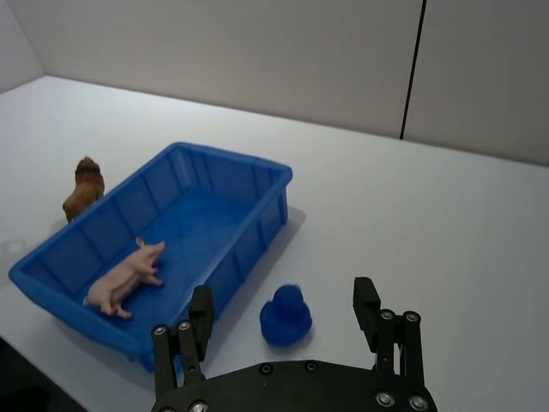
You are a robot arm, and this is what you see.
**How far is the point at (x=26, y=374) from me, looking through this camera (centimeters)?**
93.0 cm

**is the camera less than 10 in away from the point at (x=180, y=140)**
no

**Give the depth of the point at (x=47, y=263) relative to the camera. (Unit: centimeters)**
32.8 cm

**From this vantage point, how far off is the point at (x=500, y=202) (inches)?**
16.3 in

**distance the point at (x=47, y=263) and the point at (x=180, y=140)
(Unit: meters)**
0.330 m

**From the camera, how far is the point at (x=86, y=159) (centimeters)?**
44.8 cm

